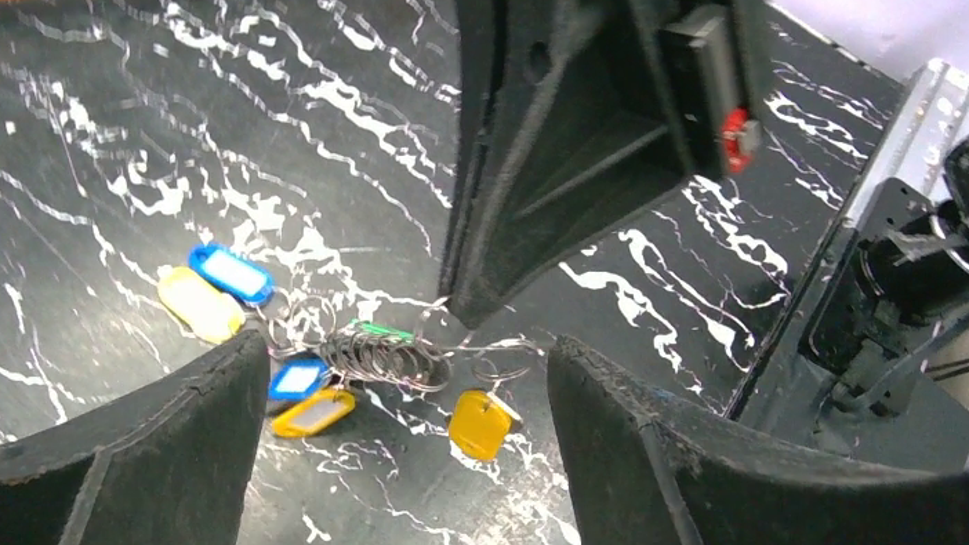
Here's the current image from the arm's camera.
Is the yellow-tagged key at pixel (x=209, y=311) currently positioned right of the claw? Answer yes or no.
No
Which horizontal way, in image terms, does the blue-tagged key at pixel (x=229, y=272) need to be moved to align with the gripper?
Right
